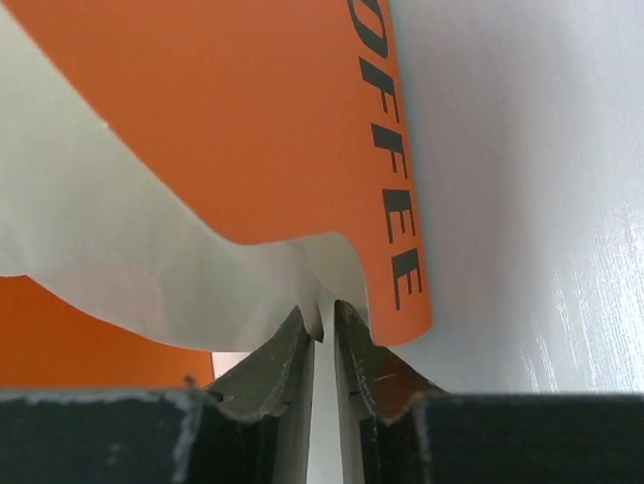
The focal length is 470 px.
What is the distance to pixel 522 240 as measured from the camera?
12.6 centimetres

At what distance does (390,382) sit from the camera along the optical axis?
0.271 ft

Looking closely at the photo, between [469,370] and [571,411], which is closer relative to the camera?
[571,411]

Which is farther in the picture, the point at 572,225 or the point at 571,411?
the point at 572,225

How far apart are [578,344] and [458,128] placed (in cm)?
6.7

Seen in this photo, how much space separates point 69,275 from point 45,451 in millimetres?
87

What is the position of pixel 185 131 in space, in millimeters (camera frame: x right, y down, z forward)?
(-18, -14, 61)

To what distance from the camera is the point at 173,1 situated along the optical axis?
62mm

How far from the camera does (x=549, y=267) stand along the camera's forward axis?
0.403 feet

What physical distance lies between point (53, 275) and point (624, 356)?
14.0cm

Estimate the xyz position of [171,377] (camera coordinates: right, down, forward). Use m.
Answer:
(-0.059, 0.053, 0.180)

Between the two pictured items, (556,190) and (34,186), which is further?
(556,190)

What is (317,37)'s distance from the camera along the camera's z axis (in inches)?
3.73

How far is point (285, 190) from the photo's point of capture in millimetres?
78

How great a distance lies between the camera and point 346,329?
11.5cm

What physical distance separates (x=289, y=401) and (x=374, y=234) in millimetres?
44

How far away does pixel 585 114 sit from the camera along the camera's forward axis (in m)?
0.117
